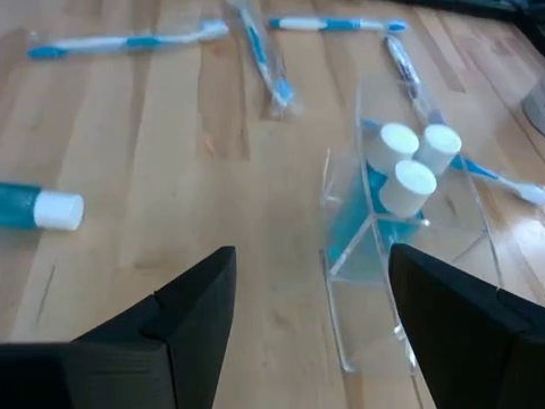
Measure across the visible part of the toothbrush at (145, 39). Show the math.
Physical size ≈ 18.7 cm
Edges: (27, 55), (227, 29)
Size in pixels = sqrt((227 - 27)^2 + (55 - 29)^2) = 202 px
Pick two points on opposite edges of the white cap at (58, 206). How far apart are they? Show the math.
Physical size ≈ 2.2 cm
Edges: (56, 228), (60, 192)
Size in pixels = sqrt((60 - 56)^2 + (228 - 192)^2) = 36 px
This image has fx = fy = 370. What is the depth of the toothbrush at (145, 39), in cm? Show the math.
Distance = focal length * physical size / size in pixels = 370 * 18.7 / 202 = 34.3 cm
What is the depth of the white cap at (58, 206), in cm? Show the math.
Distance = focal length * physical size / size in pixels = 370 * 2.2 / 36 = 22.6 cm
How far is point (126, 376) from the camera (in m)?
0.046
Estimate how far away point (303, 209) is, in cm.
28.0
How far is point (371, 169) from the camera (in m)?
0.210
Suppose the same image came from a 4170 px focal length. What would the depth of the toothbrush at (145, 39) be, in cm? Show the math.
Distance = focal length * physical size / size in pixels = 4170 * 18.7 / 202 = 386.0 cm
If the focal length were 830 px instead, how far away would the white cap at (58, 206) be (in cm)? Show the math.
Distance = focal length * physical size / size in pixels = 830 * 2.2 / 36 = 50.7 cm
